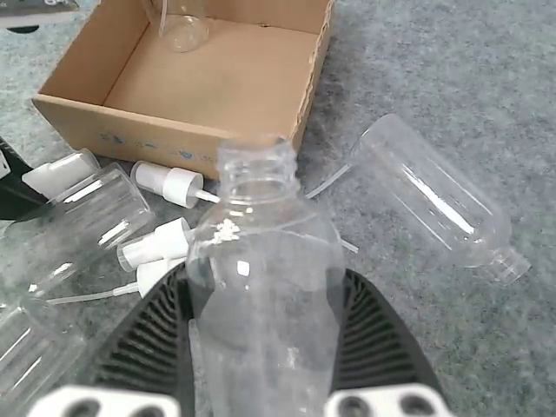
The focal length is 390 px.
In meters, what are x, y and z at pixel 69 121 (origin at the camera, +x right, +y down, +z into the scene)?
(-0.134, -0.055, 0.244)

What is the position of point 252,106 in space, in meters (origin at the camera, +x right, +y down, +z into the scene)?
(-0.026, -0.079, 0.303)

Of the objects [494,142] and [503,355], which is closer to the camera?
[503,355]

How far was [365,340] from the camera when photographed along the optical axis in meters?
0.09

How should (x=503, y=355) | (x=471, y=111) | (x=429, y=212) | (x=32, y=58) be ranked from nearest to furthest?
(x=503, y=355)
(x=429, y=212)
(x=471, y=111)
(x=32, y=58)

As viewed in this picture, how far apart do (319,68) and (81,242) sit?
0.660 ft

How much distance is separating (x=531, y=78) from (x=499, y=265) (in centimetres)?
16.7

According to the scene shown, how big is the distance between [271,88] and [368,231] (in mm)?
143

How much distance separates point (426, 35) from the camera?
33.7cm

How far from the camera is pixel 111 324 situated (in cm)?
22.5

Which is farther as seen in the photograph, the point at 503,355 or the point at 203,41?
the point at 203,41

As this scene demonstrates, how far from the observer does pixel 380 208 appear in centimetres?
25.7

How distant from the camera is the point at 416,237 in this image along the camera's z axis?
0.25 meters

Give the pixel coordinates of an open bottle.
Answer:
(261, 217)

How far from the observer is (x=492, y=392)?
0.20 m

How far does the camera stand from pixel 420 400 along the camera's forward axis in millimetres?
74

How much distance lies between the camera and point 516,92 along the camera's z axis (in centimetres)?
30.1

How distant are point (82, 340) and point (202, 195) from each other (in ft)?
0.35
